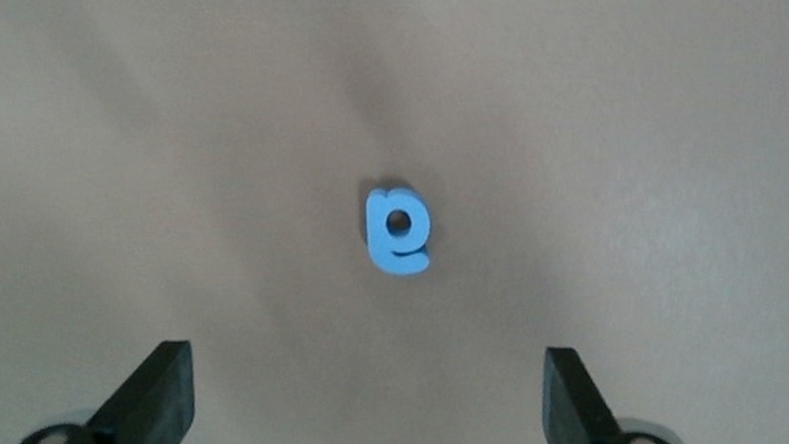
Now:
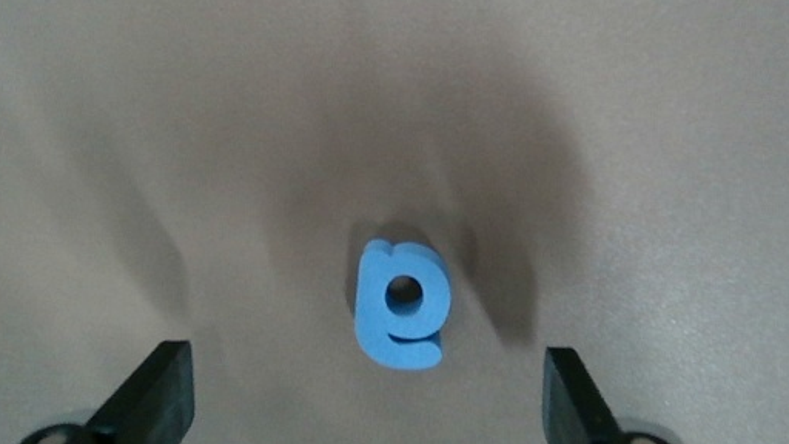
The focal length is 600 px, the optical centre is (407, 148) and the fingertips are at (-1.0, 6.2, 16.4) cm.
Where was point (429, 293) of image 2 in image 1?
[415, 219]
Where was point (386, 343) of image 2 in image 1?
[390, 257]
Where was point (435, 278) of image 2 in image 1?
[418, 208]
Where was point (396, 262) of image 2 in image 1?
[391, 201]
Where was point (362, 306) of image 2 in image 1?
[372, 233]
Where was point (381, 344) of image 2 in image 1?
[387, 259]
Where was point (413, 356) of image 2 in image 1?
[409, 265]
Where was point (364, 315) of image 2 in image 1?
[374, 239]
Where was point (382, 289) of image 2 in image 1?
[384, 221]
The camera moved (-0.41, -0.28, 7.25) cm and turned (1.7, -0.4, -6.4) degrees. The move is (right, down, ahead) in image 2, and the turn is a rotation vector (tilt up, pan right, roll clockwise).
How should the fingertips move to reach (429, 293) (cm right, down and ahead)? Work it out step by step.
Match in image 1: (415, 219)
Lens distortion: small
Without the rotation = (415, 219) rotated by (-1.7, 0.4, 6.4) degrees = (410, 238)
Parallax in y = 238 - 293 = -55 px
Pixels from centre = 238 - 148 = 90 px
Depth = (focal length * move down - pixels from centre * move ahead) / parallax = (600 * (-0.28) - 90 * 7.25) / (-55) = (-168 - 652.5) / (-55) = -820.5 / (-55) = 14.9 cm
Right of the camera = (x - centre x) * depth / focal length = (429 - 407) * 14.9 / 600 = 0.5 cm
Down from the camera = (y - centre y) * depth / focal length = (293 - 148) * 14.9 / 600 = 3.6 cm
Offset = (right, down, depth) - fingertips = (0.5, 3.6, 14.9) - (-1.0, 6.2, 16.4) = (1.5, -2.6, -1.5) cm
Would the fingertips close on that exact spot? no
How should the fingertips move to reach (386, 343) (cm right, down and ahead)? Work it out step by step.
Match in image 1: (390, 257)
Lens distortion: small
Without the rotation = (390, 257) rotated by (-1.7, 0.4, 6.4) degrees = (381, 273)
Parallax in y = 273 - 343 = -70 px
Pixels from centre = 273 - 148 = 125 px
Depth = (focal length * move down - pixels from centre * move ahead) / parallax = (600 * (-0.28) - 125 * 7.25) / (-70) = (-168 - 906.25) / (-70) = -1074.25 / (-70) = 15.3 cm
Right of the camera = (x - centre x) * depth / focal length = (386 - 407) * 15.3 / 600 = -0.5 cm
Down from the camera = (y - centre y) * depth / focal length = (343 - 148) * 15.3 / 600 = 5.0 cm
Offset = (right, down, depth) - fingertips = (-0.5, 5.0, 15.3) - (-1.0, 6.2, 16.4) = (0.5, -1.2, -1.1) cm
Would the fingertips close on that exact spot? maybe
